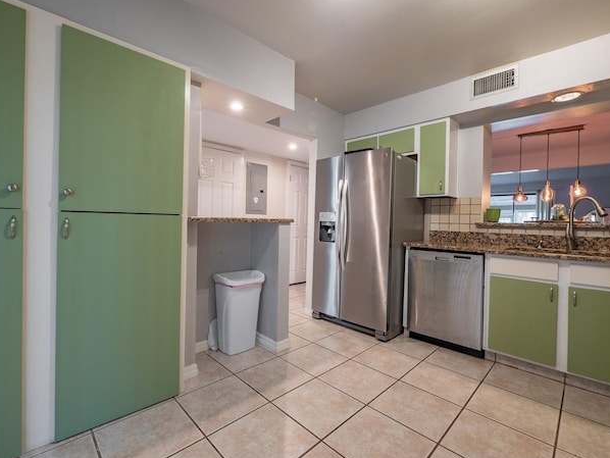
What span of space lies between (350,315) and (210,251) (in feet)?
5.01

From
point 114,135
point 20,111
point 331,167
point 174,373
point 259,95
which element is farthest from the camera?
point 331,167

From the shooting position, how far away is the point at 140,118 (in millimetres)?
1456

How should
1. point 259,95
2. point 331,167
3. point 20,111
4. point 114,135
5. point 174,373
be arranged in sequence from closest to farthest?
point 20,111 → point 114,135 → point 174,373 → point 259,95 → point 331,167

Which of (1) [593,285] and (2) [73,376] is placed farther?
(1) [593,285]

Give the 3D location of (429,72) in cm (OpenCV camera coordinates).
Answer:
(112, -140, 248)

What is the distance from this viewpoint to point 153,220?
1.53 metres

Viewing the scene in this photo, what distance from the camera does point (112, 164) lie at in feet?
4.52

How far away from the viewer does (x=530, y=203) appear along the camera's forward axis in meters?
7.28

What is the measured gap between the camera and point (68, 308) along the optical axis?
1.29 meters

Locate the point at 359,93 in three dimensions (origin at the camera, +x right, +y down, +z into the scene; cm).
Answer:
(57, -144, 291)

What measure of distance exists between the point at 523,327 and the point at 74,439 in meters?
2.88

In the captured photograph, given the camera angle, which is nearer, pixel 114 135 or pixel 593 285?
pixel 114 135

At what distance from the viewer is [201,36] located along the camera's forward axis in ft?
5.75

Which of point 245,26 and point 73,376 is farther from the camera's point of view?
point 245,26

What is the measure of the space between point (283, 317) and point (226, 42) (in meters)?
2.13

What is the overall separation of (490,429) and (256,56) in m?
2.77

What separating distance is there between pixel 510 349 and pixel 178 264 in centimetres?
250

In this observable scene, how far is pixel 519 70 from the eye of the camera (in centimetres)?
226

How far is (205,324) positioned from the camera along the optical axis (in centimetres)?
230

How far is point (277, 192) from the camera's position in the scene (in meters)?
4.97

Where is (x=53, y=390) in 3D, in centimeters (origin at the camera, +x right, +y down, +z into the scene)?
(-118, 75, 128)

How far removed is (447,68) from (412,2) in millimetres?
939
